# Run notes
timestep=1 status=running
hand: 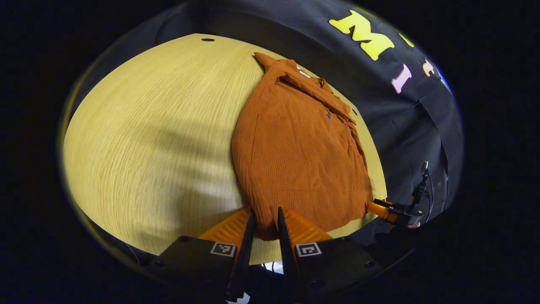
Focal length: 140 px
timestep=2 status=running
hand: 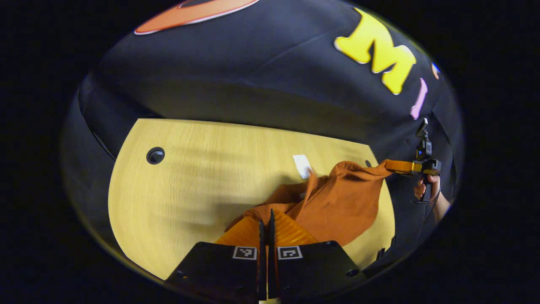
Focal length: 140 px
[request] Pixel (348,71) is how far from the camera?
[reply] Roughly 224 mm.
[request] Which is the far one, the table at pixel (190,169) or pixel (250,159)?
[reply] Pixel (250,159).
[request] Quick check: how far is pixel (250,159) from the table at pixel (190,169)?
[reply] Roughly 164 mm.
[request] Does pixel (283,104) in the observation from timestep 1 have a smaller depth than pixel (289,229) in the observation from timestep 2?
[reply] No.
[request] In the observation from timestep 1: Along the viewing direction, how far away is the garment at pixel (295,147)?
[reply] Roughly 210 mm.
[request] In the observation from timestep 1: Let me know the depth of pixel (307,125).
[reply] Roughly 249 mm.
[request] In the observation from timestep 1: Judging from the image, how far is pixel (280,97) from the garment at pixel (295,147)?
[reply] Roughly 127 mm.
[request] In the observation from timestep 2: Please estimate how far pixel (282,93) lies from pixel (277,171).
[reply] Roughly 233 mm.
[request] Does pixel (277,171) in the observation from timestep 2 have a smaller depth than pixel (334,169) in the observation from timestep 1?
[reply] No.
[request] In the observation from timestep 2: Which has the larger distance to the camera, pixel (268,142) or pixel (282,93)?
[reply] Pixel (268,142).
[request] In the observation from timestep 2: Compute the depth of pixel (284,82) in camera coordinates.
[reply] Roughly 255 mm.
